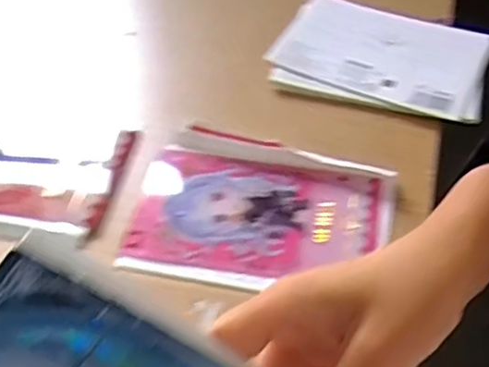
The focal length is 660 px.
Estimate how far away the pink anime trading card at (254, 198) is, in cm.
47.3
